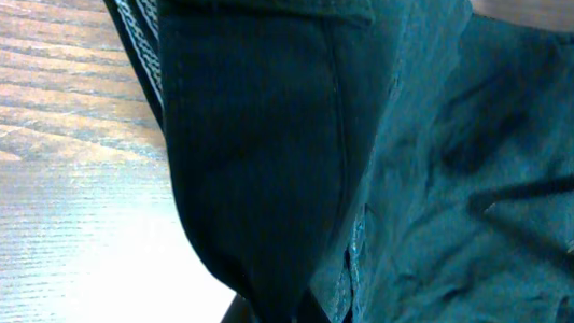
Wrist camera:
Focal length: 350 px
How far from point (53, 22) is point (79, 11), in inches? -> Approximately 0.6 inches.
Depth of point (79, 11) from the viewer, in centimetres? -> Approximately 21.1 centimetres.
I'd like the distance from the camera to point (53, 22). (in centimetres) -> Approximately 20.7 centimetres.
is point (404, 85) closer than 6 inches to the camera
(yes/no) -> No.
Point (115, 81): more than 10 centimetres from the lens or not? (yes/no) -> Yes.
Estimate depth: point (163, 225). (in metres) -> Approximately 0.232 metres.
